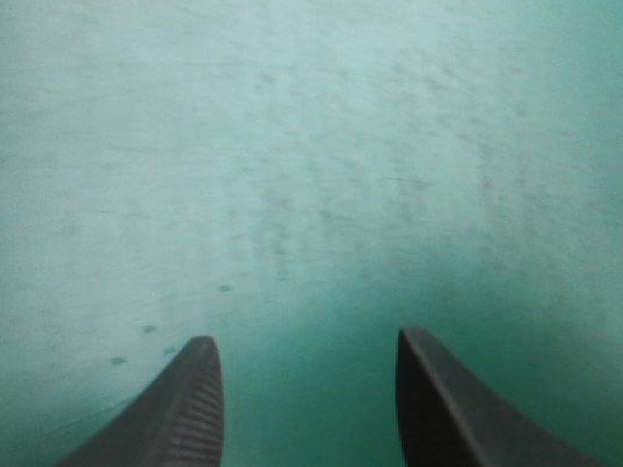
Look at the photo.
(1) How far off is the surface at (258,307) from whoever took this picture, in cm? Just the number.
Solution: 22.8
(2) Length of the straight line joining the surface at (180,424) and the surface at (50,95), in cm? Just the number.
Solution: 17.2
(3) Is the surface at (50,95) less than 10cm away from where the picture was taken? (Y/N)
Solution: N
